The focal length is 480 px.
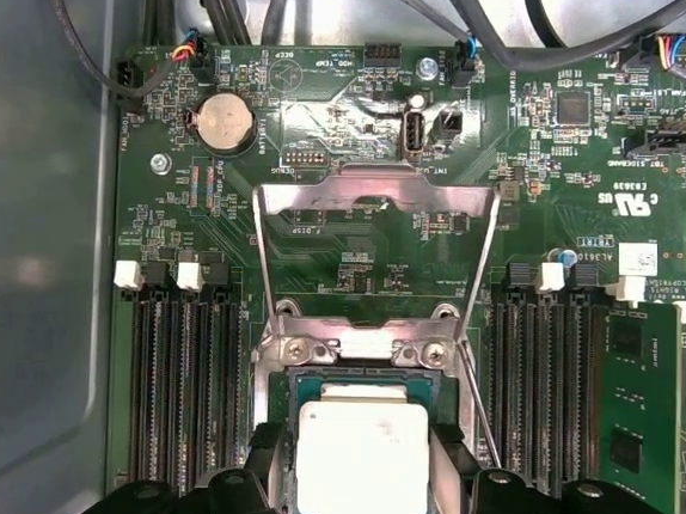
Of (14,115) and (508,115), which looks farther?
(508,115)

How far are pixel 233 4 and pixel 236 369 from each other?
0.138 m

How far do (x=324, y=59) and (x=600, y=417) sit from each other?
15.4 cm

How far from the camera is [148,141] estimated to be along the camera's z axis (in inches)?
6.66

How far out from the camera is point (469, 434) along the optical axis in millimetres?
163

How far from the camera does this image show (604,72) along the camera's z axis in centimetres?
16.9

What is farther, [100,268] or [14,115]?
[100,268]

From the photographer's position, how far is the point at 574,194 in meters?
0.167

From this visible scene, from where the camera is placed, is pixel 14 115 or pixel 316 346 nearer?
pixel 14 115

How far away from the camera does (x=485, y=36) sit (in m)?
0.143

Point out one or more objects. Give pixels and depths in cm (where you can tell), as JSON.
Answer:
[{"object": "green expansion card", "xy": [643, 410], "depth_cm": 14.0}, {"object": "cpu cover", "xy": [310, 195]}]

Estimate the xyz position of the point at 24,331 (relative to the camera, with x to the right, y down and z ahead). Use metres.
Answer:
(-0.086, 0.020, 0.125)

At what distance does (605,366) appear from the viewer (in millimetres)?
155

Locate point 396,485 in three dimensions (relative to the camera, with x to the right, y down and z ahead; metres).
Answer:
(0.018, 0.076, 0.157)

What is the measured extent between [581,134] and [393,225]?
7.4 centimetres

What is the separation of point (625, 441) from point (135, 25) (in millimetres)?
224

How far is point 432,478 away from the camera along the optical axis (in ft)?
0.498

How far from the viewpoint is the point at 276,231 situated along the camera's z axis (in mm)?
167
